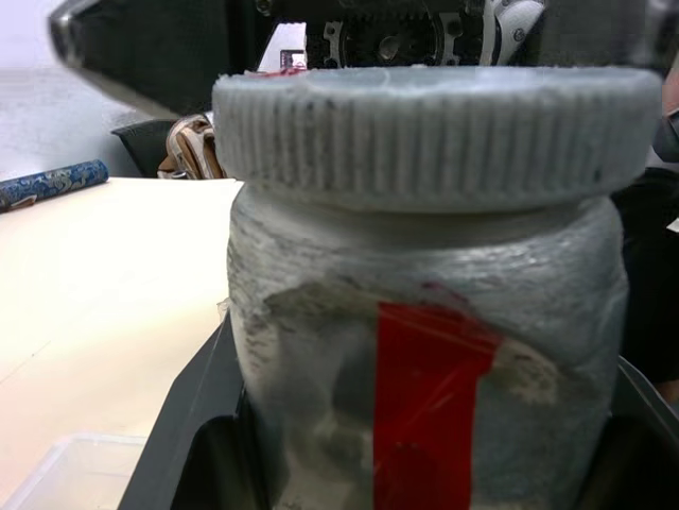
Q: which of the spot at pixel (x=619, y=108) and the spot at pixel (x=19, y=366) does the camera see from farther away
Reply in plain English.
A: That would be the spot at pixel (x=19, y=366).
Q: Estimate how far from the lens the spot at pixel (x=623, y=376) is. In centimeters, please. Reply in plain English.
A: 6.4 centimeters or so.
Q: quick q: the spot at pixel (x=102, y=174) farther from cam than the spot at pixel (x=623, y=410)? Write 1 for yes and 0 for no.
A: 1
